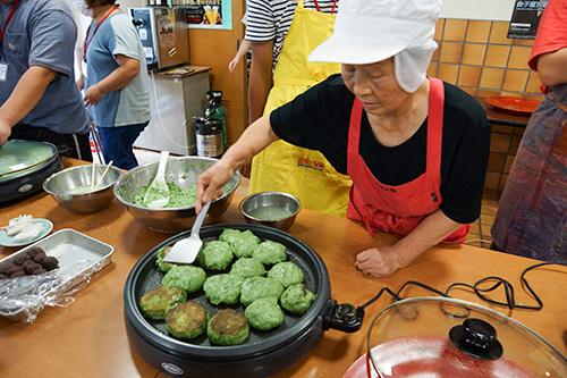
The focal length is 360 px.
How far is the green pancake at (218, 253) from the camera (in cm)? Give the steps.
Opposite edges: (197, 256), (234, 256)
Physical size ~ 11.0 cm
Apparent size = 234 - 197 = 37 px
Distance from the camera = focal length * physical size / apparent size = 360 * 11.0 / 37 = 107.0 cm
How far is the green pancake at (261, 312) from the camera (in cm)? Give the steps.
Opposite edges: (244, 314), (283, 314)
Physical size ~ 9.7 cm
Apparent size = 283 - 244 = 39 px
Distance from the camera = focal length * physical size / apparent size = 360 * 9.7 / 39 = 89.5 cm
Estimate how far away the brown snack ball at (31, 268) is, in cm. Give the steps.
Opposite edges: (22, 267), (42, 267)
Physical size ~ 6.0 cm
Apparent size = 42 - 22 = 20 px
Distance from the camera = focal length * physical size / apparent size = 360 * 6.0 / 20 = 108.0 cm
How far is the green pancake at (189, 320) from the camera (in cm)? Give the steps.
Opposite edges: (164, 319), (208, 319)
Physical size ~ 10.5 cm
Apparent size = 208 - 164 = 44 px
Distance from the camera = focal length * physical size / apparent size = 360 * 10.5 / 44 = 85.9 cm
